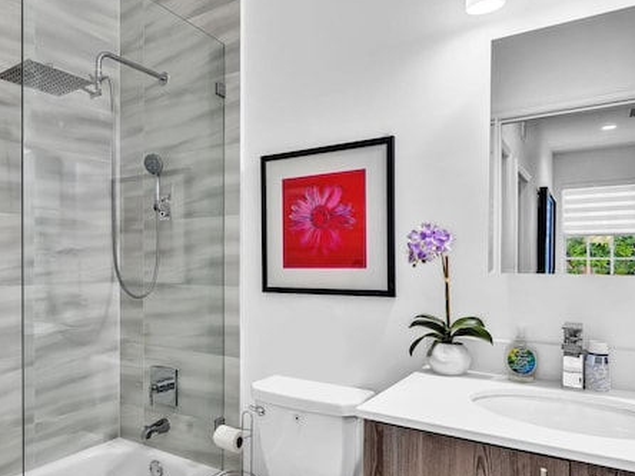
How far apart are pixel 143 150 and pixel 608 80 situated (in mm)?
1511

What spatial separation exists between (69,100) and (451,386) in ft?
4.81

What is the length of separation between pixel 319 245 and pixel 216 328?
0.60 meters

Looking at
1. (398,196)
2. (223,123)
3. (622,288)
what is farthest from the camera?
(223,123)

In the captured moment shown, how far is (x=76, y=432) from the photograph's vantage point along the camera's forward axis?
148 centimetres

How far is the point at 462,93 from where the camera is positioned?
5.27ft

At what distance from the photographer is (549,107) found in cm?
149

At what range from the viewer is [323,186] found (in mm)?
1838

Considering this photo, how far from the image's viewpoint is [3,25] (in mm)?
1823

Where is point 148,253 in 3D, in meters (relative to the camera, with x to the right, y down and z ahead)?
(-0.67, 0.06, 1.81)

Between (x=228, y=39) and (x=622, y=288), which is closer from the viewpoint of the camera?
(x=622, y=288)

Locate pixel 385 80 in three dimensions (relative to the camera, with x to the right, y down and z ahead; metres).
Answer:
(0.23, -0.55, 1.74)

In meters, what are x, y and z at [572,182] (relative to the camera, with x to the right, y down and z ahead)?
(0.72, -0.15, 1.45)

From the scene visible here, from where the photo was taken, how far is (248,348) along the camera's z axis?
199 cm

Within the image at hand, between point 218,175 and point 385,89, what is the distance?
2.58 ft

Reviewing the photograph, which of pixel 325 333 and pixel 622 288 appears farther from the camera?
pixel 325 333

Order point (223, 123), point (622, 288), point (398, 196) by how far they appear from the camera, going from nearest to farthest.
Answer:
point (622, 288), point (398, 196), point (223, 123)

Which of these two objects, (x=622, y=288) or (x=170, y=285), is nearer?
(x=622, y=288)

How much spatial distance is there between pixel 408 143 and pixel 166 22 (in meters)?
1.10

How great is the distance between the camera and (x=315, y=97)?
6.20 ft

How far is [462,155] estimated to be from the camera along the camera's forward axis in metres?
1.60

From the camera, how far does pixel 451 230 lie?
1.60 m

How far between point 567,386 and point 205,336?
1.32 metres
